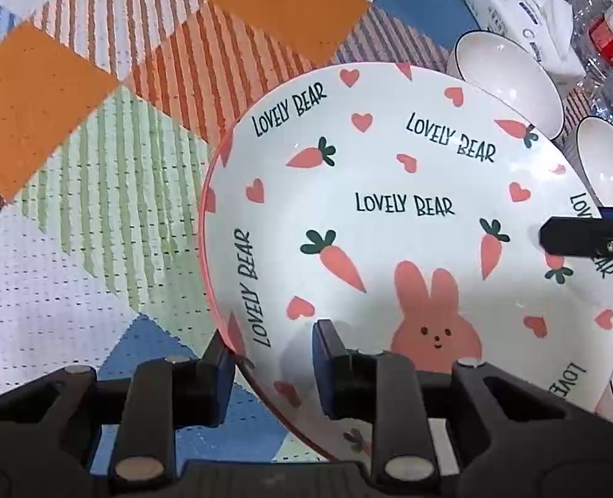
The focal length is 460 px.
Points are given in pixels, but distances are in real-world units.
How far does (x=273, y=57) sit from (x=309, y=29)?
0.054 meters

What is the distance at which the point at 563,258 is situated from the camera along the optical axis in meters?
0.209

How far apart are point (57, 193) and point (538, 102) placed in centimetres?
41.3

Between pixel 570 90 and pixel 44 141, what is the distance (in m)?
0.530

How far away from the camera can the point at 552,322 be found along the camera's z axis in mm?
190

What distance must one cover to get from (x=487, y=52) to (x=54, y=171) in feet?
1.246

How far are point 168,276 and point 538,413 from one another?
0.245 meters

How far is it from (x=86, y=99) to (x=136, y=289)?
0.502 ft

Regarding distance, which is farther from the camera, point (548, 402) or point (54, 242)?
point (54, 242)

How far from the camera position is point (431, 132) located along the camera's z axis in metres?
0.211

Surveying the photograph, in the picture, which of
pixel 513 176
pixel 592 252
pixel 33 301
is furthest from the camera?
pixel 33 301

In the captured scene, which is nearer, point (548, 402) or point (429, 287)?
point (548, 402)

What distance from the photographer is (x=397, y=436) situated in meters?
0.071

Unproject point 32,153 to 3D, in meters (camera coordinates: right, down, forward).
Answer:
(-0.194, -0.067, 0.281)

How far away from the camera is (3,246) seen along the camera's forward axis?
25.6cm

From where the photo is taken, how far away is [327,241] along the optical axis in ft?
0.610

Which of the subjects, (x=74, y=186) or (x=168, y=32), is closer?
(x=74, y=186)

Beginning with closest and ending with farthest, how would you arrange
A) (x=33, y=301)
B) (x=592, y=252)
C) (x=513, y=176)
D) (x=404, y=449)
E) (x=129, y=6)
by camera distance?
(x=404, y=449)
(x=592, y=252)
(x=513, y=176)
(x=33, y=301)
(x=129, y=6)

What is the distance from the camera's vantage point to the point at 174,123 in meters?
0.318

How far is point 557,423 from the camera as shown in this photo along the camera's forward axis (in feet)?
0.220

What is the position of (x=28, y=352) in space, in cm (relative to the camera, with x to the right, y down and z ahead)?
(-17.0, 6.6, 24.2)

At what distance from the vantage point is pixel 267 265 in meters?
0.170

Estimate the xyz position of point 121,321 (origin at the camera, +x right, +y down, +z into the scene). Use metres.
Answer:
(-0.113, 0.046, 0.266)
